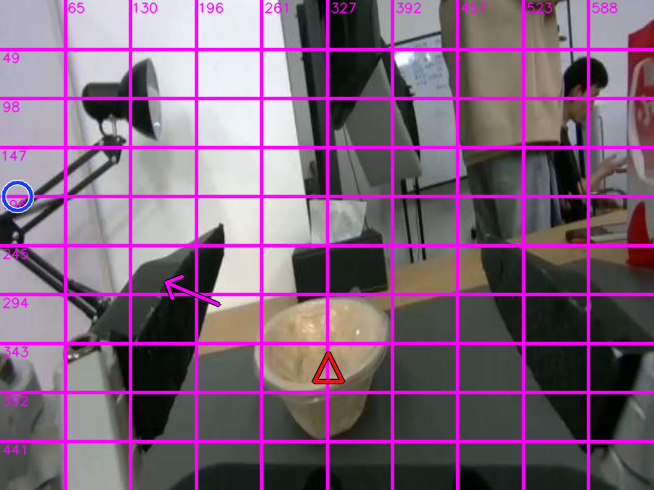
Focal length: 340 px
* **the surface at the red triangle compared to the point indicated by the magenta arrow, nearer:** point indicated by the magenta arrow
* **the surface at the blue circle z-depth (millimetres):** 816
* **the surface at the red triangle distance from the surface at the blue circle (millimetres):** 889
